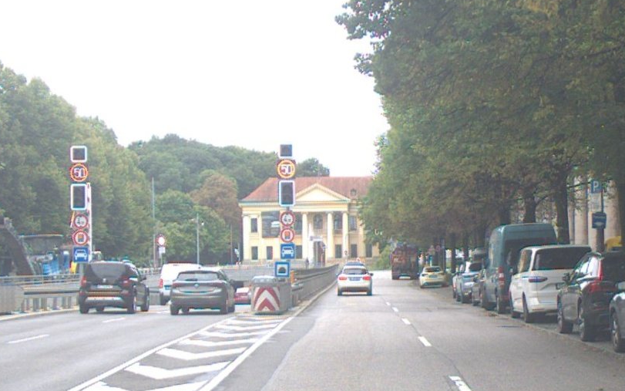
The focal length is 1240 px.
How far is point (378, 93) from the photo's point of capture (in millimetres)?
21882

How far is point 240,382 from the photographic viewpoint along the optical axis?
16450 mm

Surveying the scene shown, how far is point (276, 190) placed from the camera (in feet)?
159

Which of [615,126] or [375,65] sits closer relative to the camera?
[375,65]

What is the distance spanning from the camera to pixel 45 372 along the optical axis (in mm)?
18380

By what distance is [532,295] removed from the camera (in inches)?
1221

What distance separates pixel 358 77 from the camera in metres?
21.1

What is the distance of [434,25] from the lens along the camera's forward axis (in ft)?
66.8

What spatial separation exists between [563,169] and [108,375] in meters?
28.4

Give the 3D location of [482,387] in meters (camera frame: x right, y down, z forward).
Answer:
(2.13, 2.30, 15.46)

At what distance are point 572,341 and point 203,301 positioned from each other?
15870 mm

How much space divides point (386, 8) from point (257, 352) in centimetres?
607

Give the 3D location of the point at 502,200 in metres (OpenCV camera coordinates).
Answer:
(9.78, 0.20, 63.63)

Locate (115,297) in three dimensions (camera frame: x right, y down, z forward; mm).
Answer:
(-6227, 3075, 39784)

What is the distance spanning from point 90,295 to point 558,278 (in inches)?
632

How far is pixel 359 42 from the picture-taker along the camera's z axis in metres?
21.0

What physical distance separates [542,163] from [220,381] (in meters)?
25.1

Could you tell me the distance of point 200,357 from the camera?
20657 mm

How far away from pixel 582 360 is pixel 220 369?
5863mm
